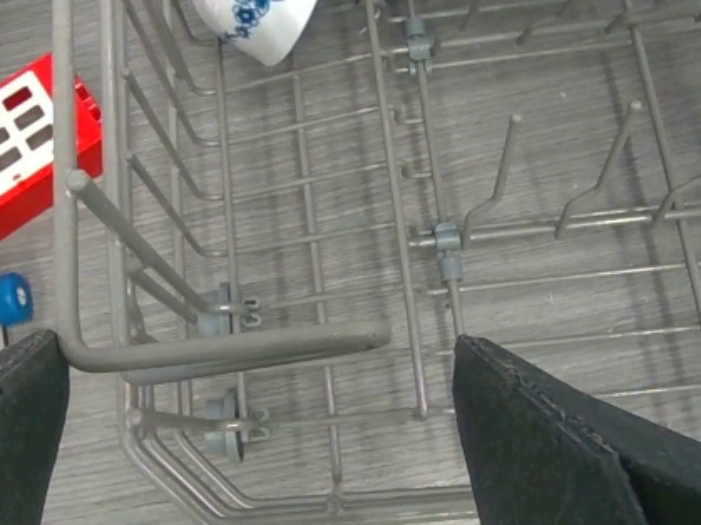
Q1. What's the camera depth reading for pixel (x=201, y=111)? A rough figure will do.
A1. Roughly 0.41 m.

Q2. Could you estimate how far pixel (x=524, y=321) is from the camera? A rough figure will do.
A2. Roughly 0.37 m.

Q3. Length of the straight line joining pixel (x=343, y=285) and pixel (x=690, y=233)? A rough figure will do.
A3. Roughly 0.18 m.

